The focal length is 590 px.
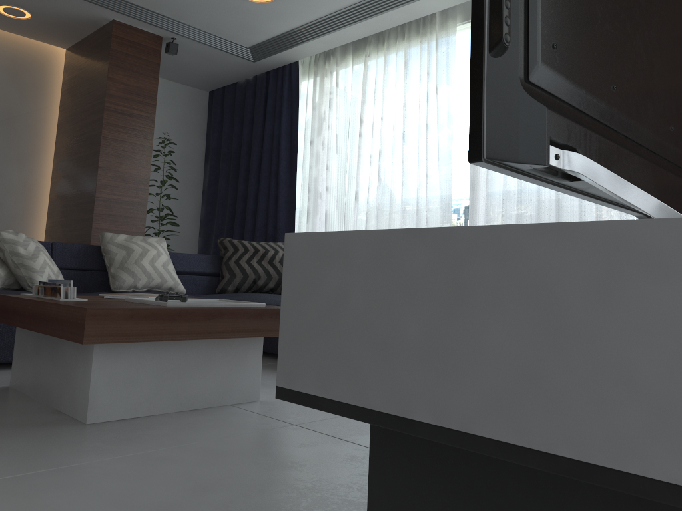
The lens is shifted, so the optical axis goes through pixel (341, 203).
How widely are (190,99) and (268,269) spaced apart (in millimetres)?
3051

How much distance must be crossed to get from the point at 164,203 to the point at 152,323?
187 inches

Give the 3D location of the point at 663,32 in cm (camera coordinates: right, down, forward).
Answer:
(59, -31, 108)

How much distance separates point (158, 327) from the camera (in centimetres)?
179

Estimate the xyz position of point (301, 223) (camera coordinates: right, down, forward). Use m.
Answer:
(-0.37, 0.19, 5.52)

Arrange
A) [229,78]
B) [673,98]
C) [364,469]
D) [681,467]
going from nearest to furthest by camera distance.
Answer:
[681,467]
[673,98]
[364,469]
[229,78]

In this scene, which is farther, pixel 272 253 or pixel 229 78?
pixel 229 78

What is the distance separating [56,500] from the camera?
1.14m

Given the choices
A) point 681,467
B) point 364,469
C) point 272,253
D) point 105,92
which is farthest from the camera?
point 105,92

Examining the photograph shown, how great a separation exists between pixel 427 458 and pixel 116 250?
331cm

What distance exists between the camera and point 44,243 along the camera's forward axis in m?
3.56

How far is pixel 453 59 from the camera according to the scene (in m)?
4.52

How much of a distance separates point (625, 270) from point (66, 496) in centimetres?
117

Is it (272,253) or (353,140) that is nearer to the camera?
(272,253)

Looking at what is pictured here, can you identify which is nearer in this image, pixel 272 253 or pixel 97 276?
pixel 97 276

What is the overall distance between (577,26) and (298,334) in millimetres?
555

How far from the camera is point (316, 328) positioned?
26.8 inches

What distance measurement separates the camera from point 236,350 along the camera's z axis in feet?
6.88

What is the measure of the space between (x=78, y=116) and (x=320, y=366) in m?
5.21

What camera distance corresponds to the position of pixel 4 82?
5.39m

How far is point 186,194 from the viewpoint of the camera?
652cm

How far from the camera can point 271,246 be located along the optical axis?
4.52 meters

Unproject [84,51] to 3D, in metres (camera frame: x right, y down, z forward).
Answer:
(-2.32, -1.37, 5.32)
